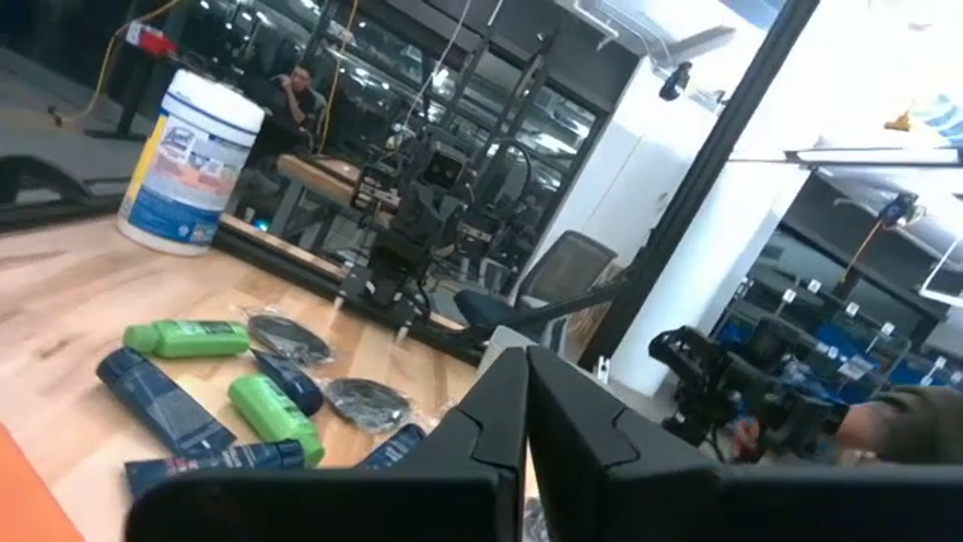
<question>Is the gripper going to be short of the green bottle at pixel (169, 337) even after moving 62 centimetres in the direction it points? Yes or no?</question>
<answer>no</answer>
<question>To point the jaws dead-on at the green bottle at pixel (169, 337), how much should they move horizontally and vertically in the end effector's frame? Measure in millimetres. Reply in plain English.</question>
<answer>Aligning the claw with the green bottle at pixel (169, 337) in the end effector's frame takes 281 millimetres left and 135 millimetres down.</answer>
